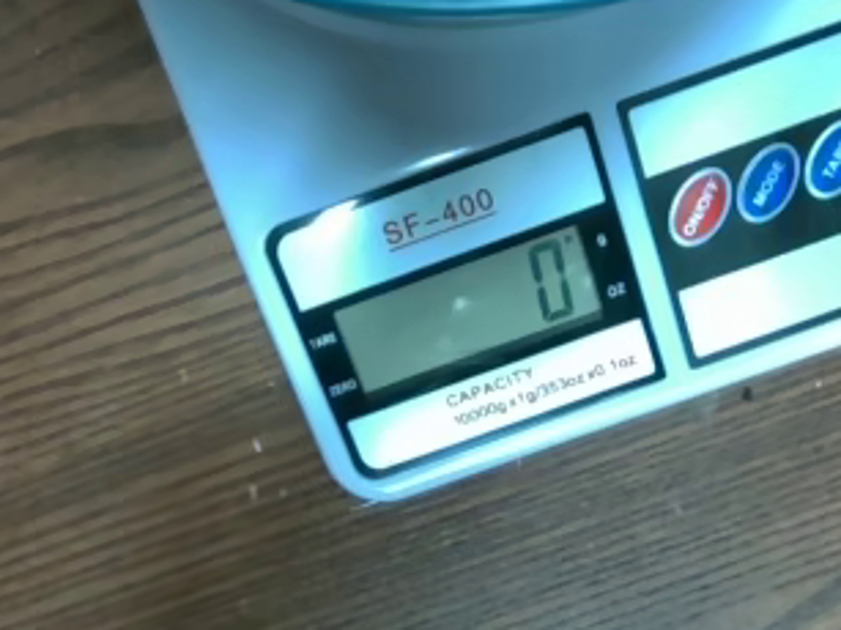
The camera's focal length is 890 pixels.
If you cut the picture in two and binned the half with the part of the scale near [579, 209], which half, right or left, did you bin?
Answer:
right
From the viewpoint of someone looking back toward the camera, is the scale near [579, 209] on their right or left?
Answer:
left
